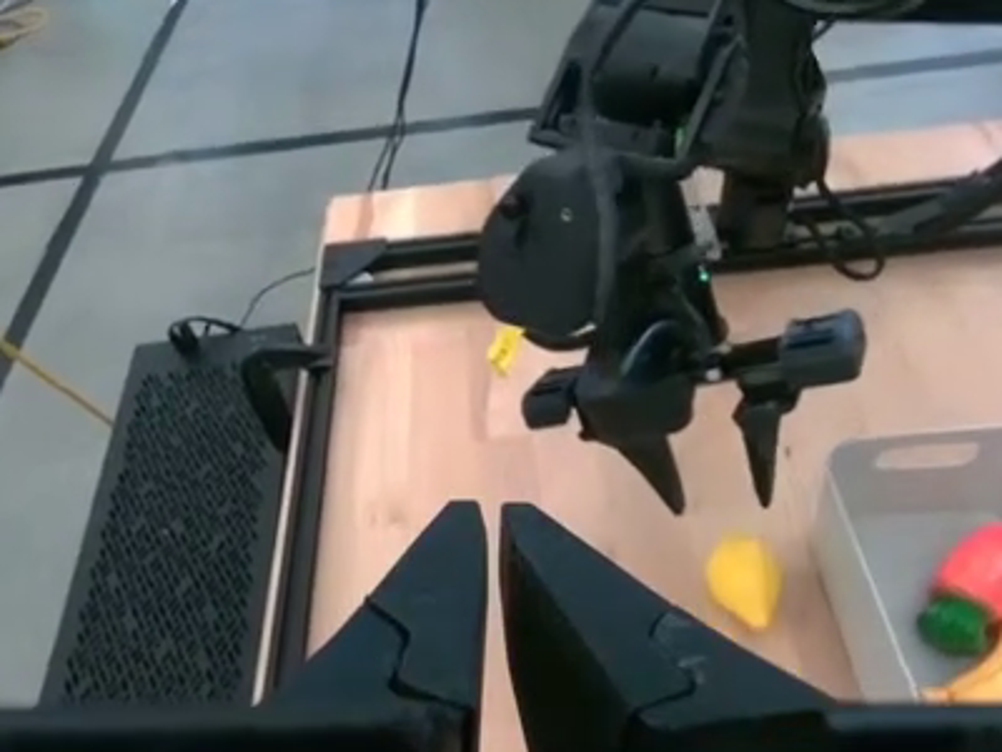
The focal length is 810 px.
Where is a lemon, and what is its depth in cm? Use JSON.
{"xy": [745, 580], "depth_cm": 47.5}
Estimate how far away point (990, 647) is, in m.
0.445
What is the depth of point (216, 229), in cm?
234.8
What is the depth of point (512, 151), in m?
2.379
